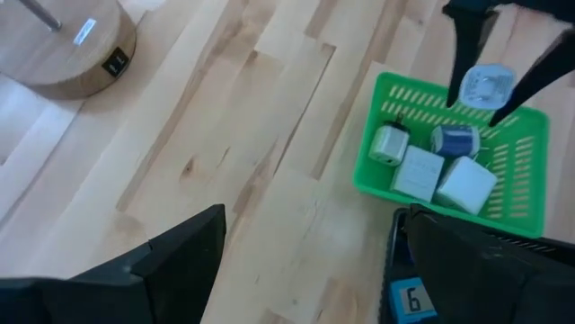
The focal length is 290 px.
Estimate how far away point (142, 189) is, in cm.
29.3
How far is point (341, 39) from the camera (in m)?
0.339
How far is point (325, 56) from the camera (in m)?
0.333
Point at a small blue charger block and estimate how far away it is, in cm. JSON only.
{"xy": [411, 306], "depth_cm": 24.8}
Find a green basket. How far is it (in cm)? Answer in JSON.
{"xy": [512, 156], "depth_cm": 26.8}
